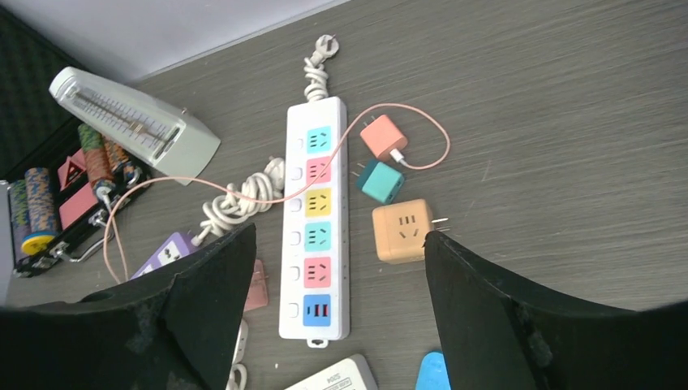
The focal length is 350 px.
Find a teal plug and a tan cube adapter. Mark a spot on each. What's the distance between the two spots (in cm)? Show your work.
Teal plug: at (378, 181), depth ≈ 41.3 cm
Tan cube adapter: at (402, 231), depth ≈ 35.4 cm
Difference across the image ≈ 5.6 cm
Depth difference = 41.3 − 35.4 = 5.9 cm
Total distance = √(difference across the image² + depth difference²) = √(5.6² + 5.9²) = 8.1 cm
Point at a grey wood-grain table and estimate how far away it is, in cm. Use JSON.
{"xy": [568, 162], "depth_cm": 36.9}
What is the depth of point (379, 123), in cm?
43.3
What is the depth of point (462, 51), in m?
0.447
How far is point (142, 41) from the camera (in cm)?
62.3
